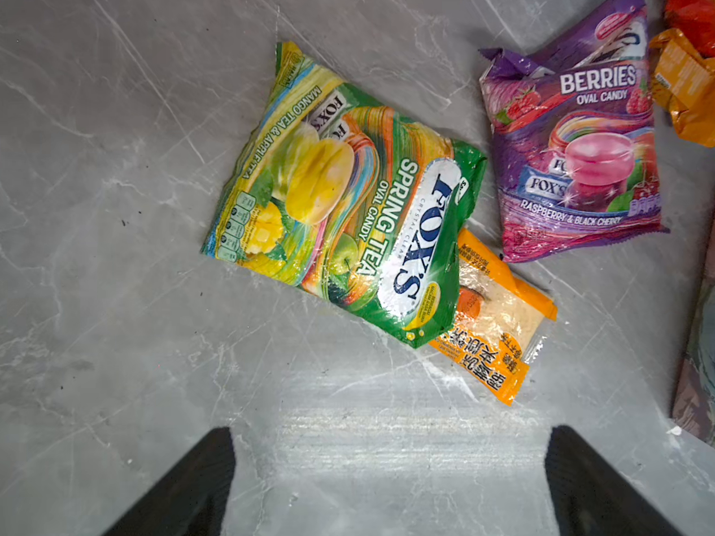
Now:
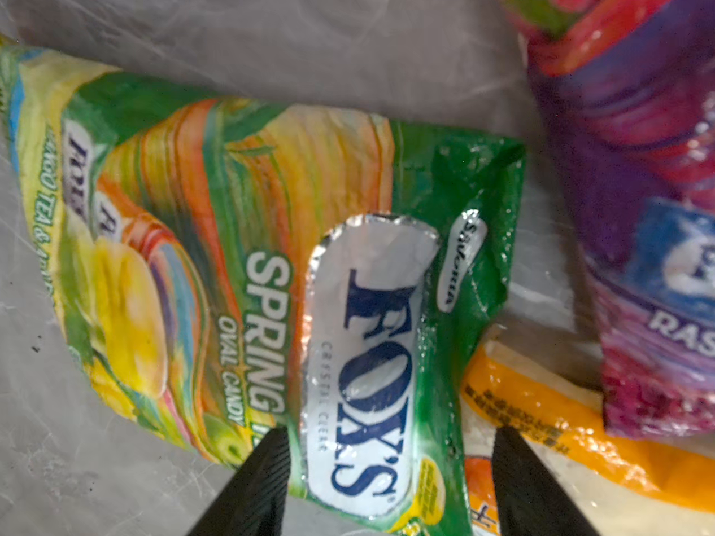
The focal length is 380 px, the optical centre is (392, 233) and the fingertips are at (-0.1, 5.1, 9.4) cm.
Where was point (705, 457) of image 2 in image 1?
[527, 284]
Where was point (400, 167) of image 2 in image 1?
[455, 149]
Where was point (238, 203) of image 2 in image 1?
[402, 141]
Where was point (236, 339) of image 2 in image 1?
[385, 192]
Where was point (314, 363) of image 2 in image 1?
[415, 207]
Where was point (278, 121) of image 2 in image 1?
[416, 123]
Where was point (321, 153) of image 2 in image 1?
[432, 136]
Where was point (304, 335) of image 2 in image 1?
[416, 194]
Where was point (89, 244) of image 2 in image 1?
[314, 140]
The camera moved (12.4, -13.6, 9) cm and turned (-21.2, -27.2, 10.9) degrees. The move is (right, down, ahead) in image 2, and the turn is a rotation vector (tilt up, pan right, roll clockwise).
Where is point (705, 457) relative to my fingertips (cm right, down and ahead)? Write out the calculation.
Match in image 1: (527, 284)
Lens distortion: small
Without the rotation = (527, 284) rotated by (21.2, 27.2, -10.9) degrees = (805, 69)
Disparity in y = 69 − 457 = -388 px
Pixels from centre = 69 − 233 = -164 px
Depth = (focal length × move down − pixels from centre × move ahead) ÷ disparity = (380 × (-13.6) − (-164) × 9) ÷ (-388) = (-5168 − (-1476)) ÷ (-388) = -3692 ÷ (-388) = 9.5 cm
Right of the camera ≈ 7.9 cm
Down from the camera ≈ 5.3 cm
Offset = (right, down, depth) − fingertips = (7.9, 5.3, 9.5) − (-0.1, 5.1, 9.4) = (8.0, 0.2, 0.1) cm
Is that point where the fingertips would close? no
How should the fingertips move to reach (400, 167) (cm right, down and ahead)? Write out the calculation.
Match in image 1: (455, 149)
Lens distortion: small
Without the rotation = (455, 149) rotated by (21.2, 27.2, -10.9) degrees = (670, -107)
Disparity in y = -107 − 167 = -274 px
Pixels from centre = -107 − 233 = -340 px
Depth = (focal length × move down − pixels from centre × move ahead) ÷ disparity = (380 × (-13.6) − (-340) × 9) ÷ (-274) = (-5168 − (-3060)) ÷ (-274) = -2108 ÷ (-274) = 7.7 cm
Right of the camera = (x − centre x) × depth ÷ focal length = (400 − 392) × 7.7 ÷ 380 = 0.2 cm
Down from the camera = (y − centre y) × depth ÷ focal length = (167 − 233) × 7.7 ÷ 380 = -1.3 cm
Offset = (right, down, depth) − fingertips = (0.2, -1.3, 7.7) − (-0.1, 5.1, 9.4) = (0.3, -6.4, -1.7) cm
Is that point where the fingertips would close? no
